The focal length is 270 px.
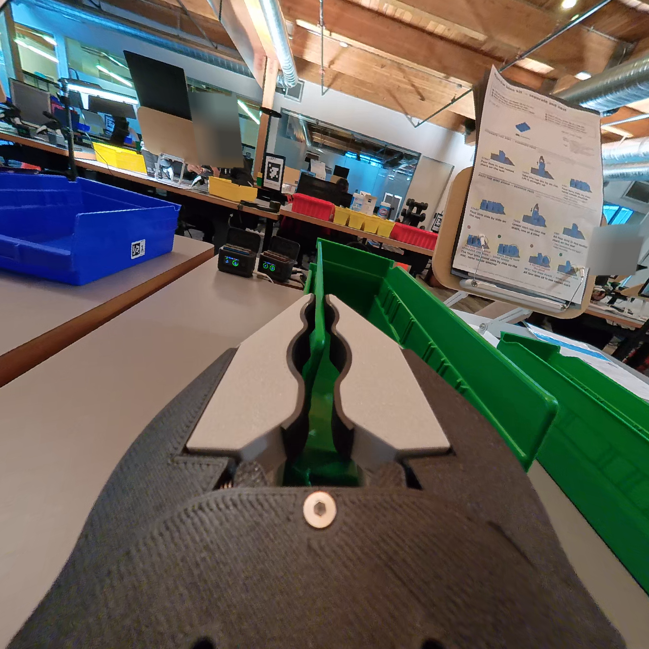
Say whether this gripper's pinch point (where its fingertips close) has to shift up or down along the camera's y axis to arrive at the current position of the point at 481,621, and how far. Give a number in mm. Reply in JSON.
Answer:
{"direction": "down", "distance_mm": 56}

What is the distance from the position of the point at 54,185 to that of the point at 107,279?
274mm

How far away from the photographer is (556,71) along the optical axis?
13.469ft

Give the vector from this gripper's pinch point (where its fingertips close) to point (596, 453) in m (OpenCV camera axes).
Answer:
(0.271, 0.143, 0.118)

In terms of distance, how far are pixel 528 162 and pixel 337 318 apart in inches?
25.94

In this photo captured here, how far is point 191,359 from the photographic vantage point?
1.070 ft

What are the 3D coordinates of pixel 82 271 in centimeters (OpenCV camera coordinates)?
(-34.0, -7.4, 38.2)

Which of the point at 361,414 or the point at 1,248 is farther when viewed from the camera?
the point at 1,248

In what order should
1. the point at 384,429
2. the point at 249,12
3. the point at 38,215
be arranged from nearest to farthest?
the point at 384,429, the point at 38,215, the point at 249,12

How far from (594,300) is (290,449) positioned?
139.93 inches

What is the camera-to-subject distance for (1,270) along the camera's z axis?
0.372 m

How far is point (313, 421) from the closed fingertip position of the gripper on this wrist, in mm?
97

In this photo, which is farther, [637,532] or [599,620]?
[637,532]

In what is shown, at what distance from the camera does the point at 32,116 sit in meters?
2.404

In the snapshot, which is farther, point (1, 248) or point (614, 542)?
point (1, 248)

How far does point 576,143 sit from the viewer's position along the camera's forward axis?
56.9 centimetres

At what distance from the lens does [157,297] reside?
0.434 m

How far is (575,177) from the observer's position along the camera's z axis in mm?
548

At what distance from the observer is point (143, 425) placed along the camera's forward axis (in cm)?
23.5

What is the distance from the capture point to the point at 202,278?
54.7 cm

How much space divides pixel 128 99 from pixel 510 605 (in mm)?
2287

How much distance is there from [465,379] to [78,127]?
7104 millimetres

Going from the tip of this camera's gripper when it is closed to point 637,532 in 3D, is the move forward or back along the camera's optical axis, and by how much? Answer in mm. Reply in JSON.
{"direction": "forward", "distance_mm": 79}

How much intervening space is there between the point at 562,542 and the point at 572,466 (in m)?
0.082

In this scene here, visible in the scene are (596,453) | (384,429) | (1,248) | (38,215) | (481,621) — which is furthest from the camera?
(38,215)

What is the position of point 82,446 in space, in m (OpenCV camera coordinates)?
(-0.184, 0.093, 0.208)

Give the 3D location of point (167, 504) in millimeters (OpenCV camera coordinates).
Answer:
(-31, 36, 54)
